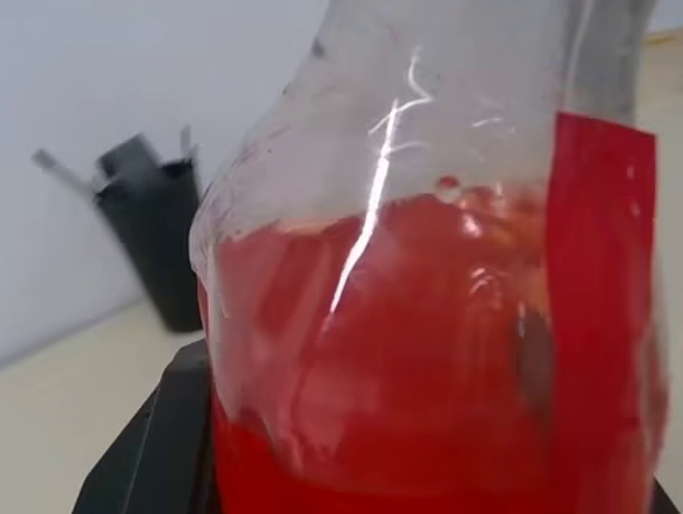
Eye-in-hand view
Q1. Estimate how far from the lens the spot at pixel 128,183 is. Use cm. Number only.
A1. 46.7

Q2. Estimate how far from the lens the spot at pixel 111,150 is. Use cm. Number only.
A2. 50.2

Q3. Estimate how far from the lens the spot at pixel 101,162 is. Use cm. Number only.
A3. 49.3

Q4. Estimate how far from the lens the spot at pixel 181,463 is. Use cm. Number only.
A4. 6.1

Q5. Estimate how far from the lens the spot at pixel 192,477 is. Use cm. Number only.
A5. 6.0

